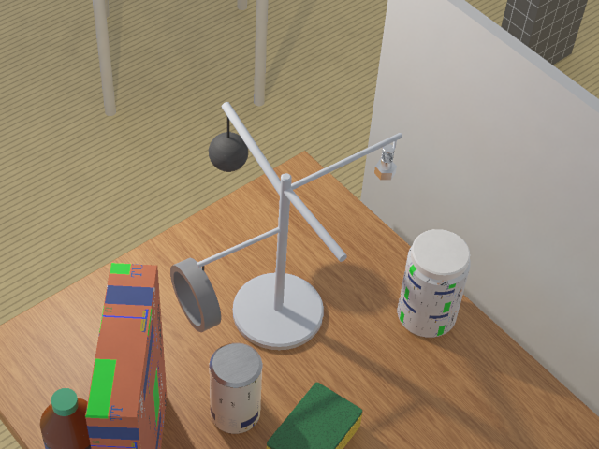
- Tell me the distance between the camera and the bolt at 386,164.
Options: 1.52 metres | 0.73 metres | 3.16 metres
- 1.52 metres
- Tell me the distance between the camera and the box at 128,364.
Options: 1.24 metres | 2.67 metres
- 1.24 metres
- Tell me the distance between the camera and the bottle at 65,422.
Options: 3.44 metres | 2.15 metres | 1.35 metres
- 1.35 metres
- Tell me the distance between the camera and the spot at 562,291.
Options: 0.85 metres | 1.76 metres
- 1.76 metres
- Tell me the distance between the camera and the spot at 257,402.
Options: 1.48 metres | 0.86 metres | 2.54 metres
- 1.48 metres
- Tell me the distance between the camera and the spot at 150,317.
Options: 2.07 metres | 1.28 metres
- 1.28 metres
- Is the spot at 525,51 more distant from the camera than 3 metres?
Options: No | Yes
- No
